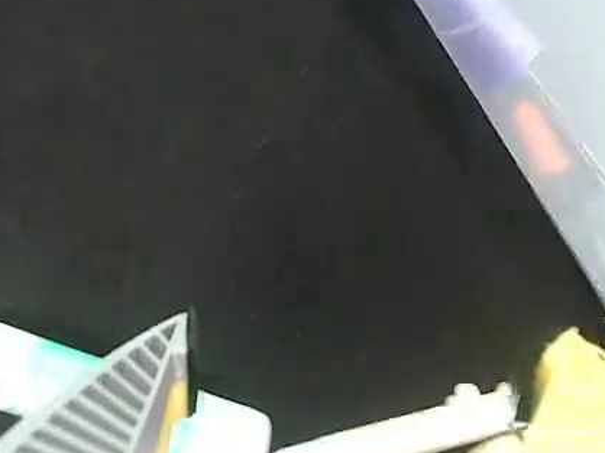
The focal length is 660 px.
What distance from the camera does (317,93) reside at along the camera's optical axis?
7.91 inches

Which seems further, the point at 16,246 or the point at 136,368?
the point at 16,246

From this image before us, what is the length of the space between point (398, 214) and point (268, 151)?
4.8cm

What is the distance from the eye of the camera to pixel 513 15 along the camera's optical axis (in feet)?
0.723

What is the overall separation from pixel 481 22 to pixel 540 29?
0.117 ft

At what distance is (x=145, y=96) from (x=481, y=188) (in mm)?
114

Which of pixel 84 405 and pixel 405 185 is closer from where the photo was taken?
pixel 84 405

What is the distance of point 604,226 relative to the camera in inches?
9.37

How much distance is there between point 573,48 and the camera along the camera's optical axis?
0.229 m

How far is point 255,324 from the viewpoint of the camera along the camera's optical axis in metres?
0.200

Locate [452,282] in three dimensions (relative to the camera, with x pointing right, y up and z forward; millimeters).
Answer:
(48, -18, 223)

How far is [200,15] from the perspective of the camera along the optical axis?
18.6 centimetres

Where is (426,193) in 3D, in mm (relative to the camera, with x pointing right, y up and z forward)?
(40, 11, 217)

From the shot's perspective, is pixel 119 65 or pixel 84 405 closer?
pixel 84 405

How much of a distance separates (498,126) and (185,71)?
106mm

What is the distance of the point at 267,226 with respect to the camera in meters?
0.198

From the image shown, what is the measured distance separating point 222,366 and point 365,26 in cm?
11.3

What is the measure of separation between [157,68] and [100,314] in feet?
0.235

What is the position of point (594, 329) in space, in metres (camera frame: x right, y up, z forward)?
(0.101, -0.035, 0.245)

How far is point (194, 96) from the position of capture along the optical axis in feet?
0.614

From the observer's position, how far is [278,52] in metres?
0.195
